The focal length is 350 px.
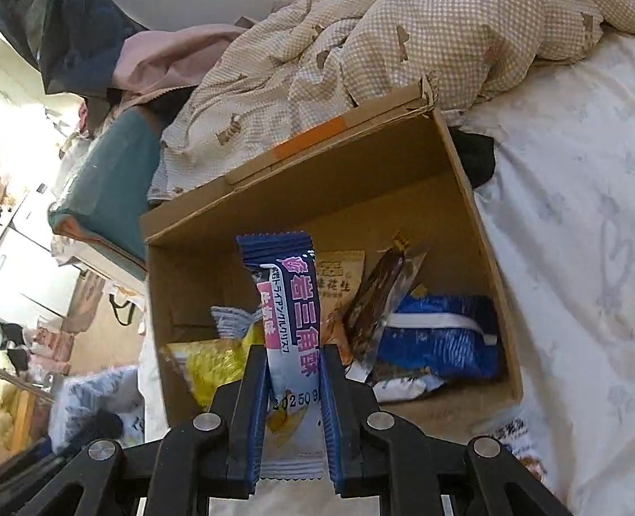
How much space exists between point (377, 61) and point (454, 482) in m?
0.462

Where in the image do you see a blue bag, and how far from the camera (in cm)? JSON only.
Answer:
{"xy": [444, 337], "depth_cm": 22.5}

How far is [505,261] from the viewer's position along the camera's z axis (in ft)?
0.886

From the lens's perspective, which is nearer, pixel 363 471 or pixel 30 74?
pixel 363 471

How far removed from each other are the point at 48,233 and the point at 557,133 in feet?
10.131

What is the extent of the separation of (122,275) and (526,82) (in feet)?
3.800

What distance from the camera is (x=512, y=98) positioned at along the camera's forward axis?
35.6cm

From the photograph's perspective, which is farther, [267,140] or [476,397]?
[267,140]

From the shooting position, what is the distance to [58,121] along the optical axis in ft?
8.176

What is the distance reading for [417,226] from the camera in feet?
0.967

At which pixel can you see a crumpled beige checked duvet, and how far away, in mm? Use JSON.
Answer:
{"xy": [419, 20], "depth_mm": 340}

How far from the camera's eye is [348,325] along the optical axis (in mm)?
279

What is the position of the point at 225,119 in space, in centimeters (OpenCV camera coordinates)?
(-18.1, -28.1, 64.9)

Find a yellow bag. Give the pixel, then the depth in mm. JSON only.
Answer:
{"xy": [208, 367], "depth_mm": 259}

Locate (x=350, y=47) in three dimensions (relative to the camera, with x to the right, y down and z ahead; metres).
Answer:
(0.050, -0.289, 0.415)

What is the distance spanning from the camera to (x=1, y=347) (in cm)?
155.2

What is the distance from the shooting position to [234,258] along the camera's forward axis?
0.383 meters

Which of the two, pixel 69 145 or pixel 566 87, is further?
pixel 69 145

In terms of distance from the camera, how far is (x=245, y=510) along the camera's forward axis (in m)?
0.269

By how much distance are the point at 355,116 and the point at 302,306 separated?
328 mm

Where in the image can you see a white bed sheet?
(619, 288)
